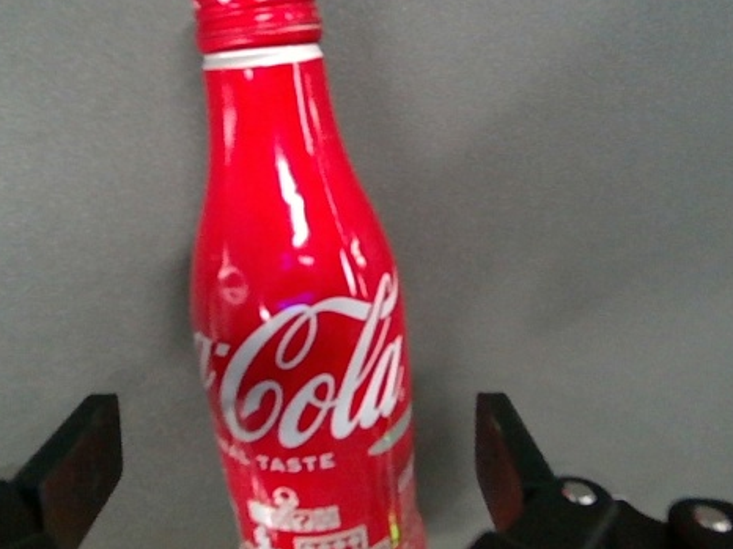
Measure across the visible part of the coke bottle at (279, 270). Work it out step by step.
True span ≈ 4.2 cm
Edge pixels: (192, 278), (394, 260)
Span in pixels = √((394 − 192)² + (278 − 260)²) = 203 px
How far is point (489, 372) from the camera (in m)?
0.185
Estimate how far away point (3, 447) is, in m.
0.171
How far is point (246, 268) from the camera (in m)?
0.115
